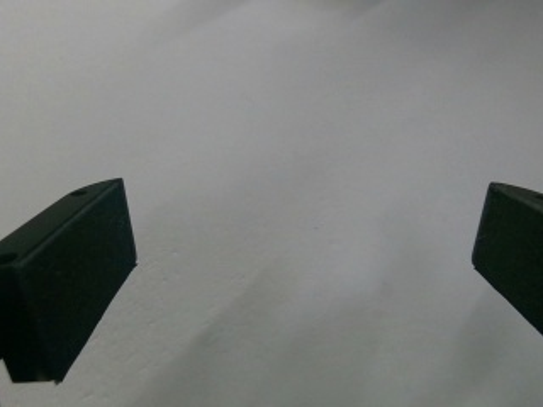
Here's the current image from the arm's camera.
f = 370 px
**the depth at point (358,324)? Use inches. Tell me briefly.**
4.9 inches, roughly.

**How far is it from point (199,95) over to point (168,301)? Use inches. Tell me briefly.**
They're about 4.7 inches apart.

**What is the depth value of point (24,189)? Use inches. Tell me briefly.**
About 7.1 inches.

